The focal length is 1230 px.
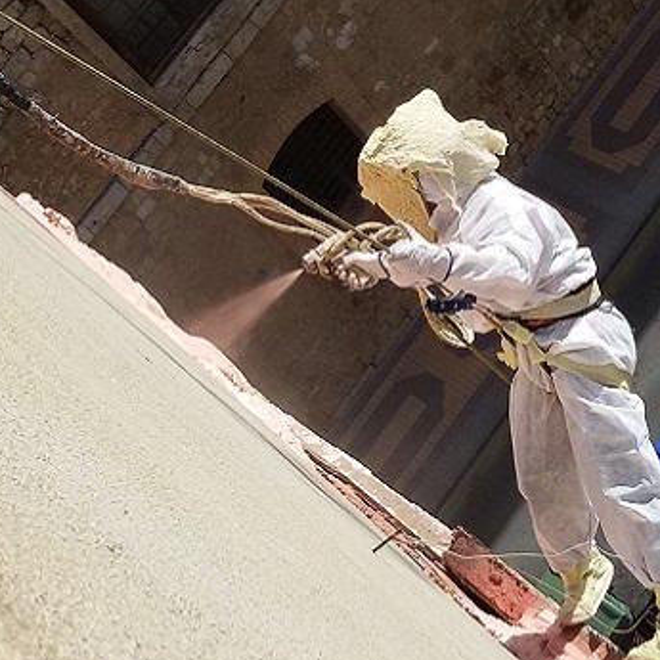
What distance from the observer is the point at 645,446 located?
4.87 metres

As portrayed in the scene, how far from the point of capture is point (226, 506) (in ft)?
7.19

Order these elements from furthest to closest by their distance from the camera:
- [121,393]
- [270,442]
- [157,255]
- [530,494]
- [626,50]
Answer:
[626,50]
[157,255]
[530,494]
[270,442]
[121,393]

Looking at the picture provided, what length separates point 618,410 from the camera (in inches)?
190

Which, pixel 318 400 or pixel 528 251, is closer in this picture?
pixel 528 251

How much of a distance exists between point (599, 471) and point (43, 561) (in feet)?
12.6

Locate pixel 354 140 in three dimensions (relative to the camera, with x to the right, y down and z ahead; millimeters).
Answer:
(203, -1557, 10056)

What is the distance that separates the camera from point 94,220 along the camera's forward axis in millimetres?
8562

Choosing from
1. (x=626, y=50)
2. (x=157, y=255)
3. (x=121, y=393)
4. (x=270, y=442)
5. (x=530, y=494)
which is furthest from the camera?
(x=626, y=50)

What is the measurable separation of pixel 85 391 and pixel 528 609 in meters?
3.65

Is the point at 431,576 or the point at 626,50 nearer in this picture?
the point at 431,576

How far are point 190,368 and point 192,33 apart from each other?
490cm

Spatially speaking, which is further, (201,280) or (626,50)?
(626,50)

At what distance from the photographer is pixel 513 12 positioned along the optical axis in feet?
34.2

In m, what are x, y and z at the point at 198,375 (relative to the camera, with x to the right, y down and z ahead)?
(-0.49, 0.17, 4.54)

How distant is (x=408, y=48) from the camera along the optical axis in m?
9.90

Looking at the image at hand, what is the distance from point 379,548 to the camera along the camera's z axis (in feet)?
13.2

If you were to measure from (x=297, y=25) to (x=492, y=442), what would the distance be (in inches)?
140

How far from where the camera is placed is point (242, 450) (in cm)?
322

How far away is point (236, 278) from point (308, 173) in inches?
47.2

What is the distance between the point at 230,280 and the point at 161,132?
1.27 metres

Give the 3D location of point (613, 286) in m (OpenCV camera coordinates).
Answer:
(2.26, -0.36, 9.95)

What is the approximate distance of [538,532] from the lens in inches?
211
